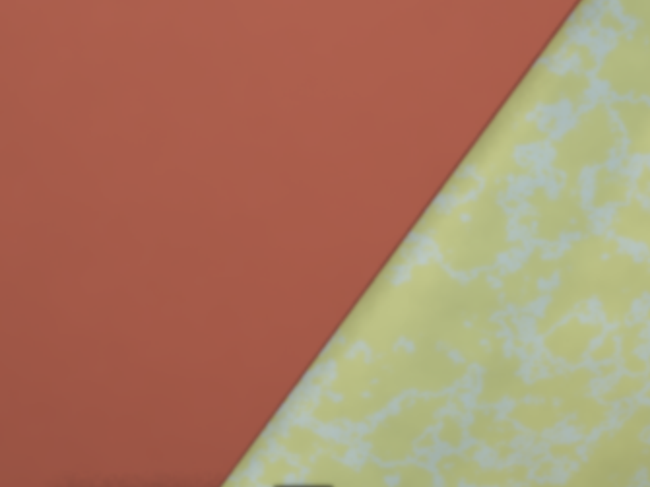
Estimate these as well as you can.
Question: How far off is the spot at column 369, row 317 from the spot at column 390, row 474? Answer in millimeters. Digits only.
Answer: 229

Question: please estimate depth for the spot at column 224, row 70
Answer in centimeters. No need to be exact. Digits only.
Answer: 27

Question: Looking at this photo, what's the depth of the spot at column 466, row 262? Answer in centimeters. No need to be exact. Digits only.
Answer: 120

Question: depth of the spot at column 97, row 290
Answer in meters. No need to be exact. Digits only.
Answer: 0.30

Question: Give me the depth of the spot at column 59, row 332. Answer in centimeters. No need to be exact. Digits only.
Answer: 31

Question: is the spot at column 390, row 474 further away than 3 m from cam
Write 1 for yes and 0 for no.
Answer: 0

